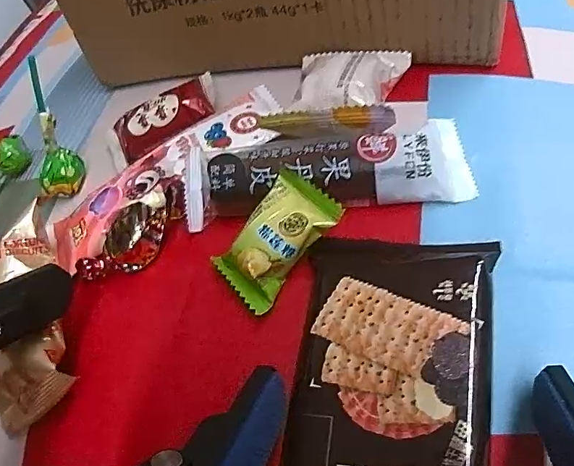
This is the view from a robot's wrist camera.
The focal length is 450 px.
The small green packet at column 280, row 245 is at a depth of 141 millimeters.
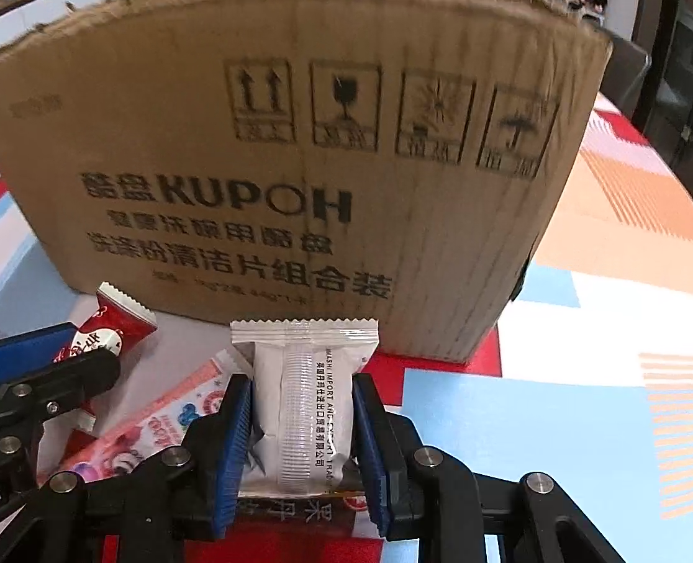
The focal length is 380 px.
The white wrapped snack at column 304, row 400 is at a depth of 102 millimeters.
